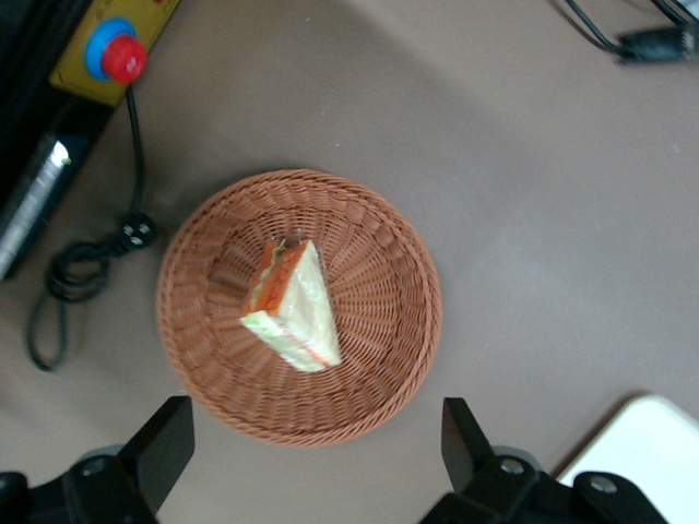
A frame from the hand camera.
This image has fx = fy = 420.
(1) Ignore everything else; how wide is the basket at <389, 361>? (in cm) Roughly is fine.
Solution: 29 cm
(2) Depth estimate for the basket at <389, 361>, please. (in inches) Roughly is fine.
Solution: 19 in
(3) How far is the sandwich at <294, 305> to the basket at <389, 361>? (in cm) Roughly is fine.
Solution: 16 cm
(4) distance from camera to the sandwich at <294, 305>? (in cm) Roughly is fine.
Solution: 37 cm
